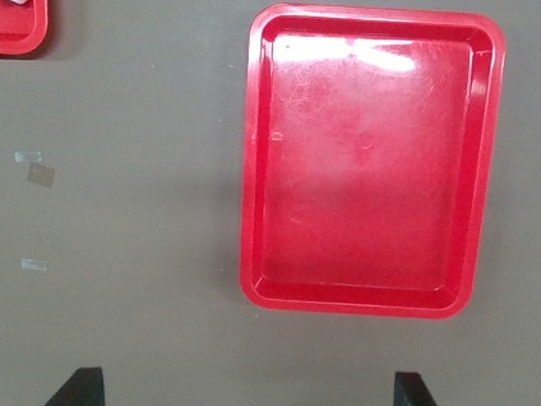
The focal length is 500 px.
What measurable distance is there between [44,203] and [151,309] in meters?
0.179

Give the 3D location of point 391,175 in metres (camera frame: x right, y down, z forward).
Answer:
(0.137, -0.031, 0.555)

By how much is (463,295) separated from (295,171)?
9.31 inches

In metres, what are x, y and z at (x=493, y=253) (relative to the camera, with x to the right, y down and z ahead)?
(0.260, 0.059, 0.567)

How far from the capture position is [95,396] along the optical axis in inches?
5.80

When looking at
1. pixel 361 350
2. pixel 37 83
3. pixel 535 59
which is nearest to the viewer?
pixel 535 59

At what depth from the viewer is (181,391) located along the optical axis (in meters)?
0.629

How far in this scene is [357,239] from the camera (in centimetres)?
57.3

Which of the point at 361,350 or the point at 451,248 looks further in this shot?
the point at 361,350

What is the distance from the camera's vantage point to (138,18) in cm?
54.1

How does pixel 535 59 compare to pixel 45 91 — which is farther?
pixel 45 91

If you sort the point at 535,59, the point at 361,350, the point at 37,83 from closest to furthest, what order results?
the point at 535,59 < the point at 37,83 < the point at 361,350

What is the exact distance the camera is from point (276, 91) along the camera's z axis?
0.545 meters

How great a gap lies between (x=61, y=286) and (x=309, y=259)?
1.000 ft

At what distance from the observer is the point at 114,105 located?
56.2cm

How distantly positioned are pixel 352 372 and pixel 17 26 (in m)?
0.558

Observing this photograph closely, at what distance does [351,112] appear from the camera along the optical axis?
1.786 ft

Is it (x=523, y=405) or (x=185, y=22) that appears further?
(x=523, y=405)

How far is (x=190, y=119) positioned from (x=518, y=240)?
0.402m

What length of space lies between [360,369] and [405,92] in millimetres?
337

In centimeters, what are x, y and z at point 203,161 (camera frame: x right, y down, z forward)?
(-7.6, -4.7, 56.8)

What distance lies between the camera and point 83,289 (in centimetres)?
61.0

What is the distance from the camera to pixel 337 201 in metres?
0.566
